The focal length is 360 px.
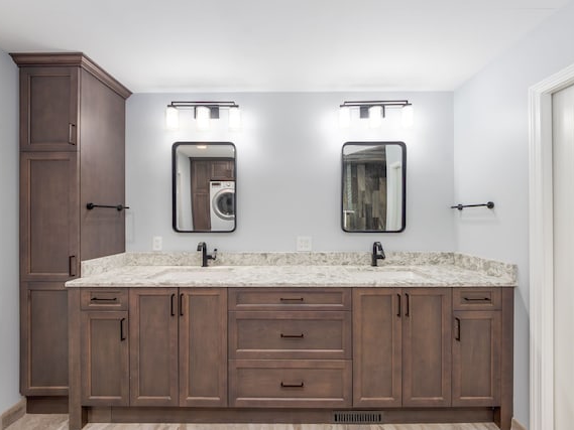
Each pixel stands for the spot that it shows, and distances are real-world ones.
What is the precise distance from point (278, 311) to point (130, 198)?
1.56m

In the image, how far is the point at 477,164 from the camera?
249cm

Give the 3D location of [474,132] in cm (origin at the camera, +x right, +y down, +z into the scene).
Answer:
(133, -59, 254)

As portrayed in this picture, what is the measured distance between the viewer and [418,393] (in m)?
2.15

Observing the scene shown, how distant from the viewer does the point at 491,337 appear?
83.8 inches

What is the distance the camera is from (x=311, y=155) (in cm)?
286

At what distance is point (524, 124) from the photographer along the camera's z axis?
6.60ft

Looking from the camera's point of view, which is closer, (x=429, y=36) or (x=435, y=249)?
(x=429, y=36)

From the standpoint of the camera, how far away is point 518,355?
208 cm

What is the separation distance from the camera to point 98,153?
98.1 inches

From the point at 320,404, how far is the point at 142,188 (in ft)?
6.68

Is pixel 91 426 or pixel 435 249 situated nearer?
pixel 91 426

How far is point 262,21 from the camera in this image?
6.10 ft

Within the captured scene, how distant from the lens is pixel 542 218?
186 centimetres

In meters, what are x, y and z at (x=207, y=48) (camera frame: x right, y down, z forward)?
(-0.48, -1.00, 2.16)

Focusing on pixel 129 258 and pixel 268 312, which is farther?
pixel 129 258

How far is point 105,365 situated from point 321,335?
4.29 feet

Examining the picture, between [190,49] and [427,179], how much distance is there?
6.44 feet

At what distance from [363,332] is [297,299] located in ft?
1.46

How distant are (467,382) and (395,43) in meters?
2.04

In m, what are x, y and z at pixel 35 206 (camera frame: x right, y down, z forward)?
(-1.58, -0.05, 2.29)
